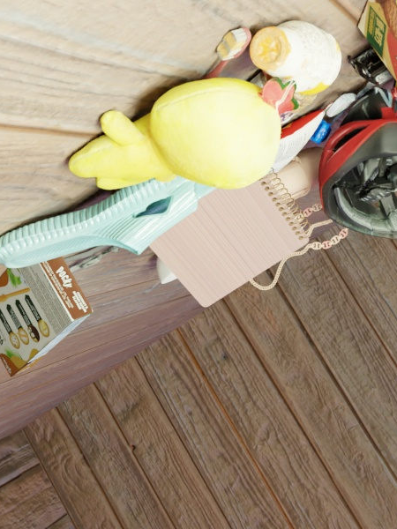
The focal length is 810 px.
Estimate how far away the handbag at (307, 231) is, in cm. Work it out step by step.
Endpoints: (256, 288), (345, 228)
Real size ≈ 16.1 cm
Size in pixels = √((345 − 256)² + (288 − 228)²) = 107 px
Distance from the camera = focal length × real size ÷ size in pixels = 810 × 16.1 ÷ 107 = 121.9 cm
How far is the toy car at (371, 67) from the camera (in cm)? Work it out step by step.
Endpoints: (359, 52), (383, 86)
Real size ≈ 4.6 cm
Size in pixels = √((383 − 359)² + (86 − 52)²) = 42 px
Distance from the camera = focal length × real size ÷ size in pixels = 810 × 4.6 ÷ 42 = 88.7 cm
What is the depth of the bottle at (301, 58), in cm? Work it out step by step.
Endpoints: (249, 54), (342, 54)
Real size ≈ 8.2 cm
Size in pixels = 342 − 249 = 93 px
Distance from the camera = focal length × real size ÷ size in pixels = 810 × 8.2 ÷ 93 = 71.4 cm
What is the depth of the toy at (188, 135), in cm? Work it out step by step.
Endpoints: (70, 157), (277, 155)
Real size ≈ 18.1 cm
Size in pixels = √((277 − 70)² + (157 − 155)²) = 207 px
Distance from the camera = focal length × real size ÷ size in pixels = 810 × 18.1 ÷ 207 = 70.8 cm
